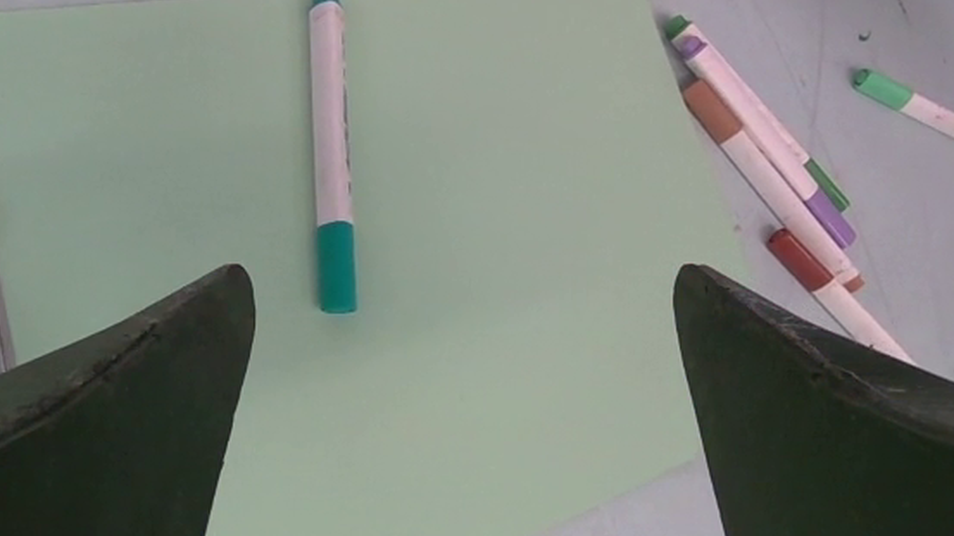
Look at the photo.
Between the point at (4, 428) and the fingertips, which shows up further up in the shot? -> the fingertips
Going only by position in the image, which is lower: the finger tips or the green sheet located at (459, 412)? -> the green sheet located at (459, 412)
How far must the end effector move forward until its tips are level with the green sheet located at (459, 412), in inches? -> 1.0 inches
